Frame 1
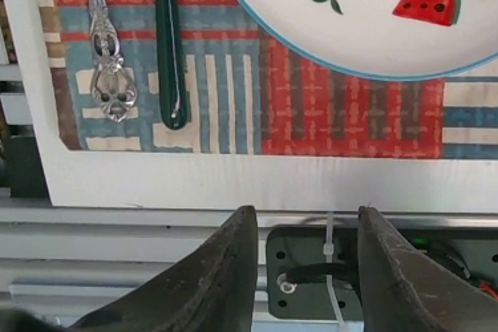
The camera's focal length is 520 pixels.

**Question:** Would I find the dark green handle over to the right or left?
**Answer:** Left

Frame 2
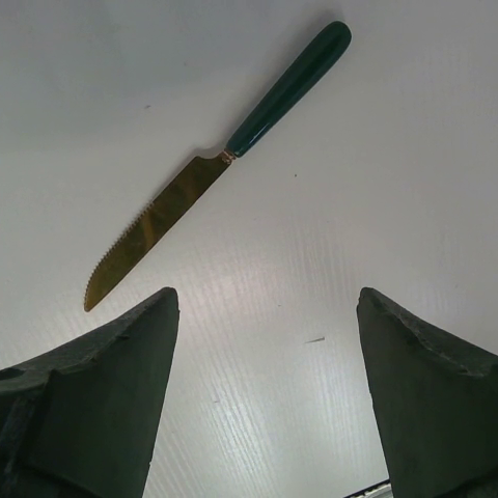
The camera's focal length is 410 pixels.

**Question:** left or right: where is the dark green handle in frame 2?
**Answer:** Right

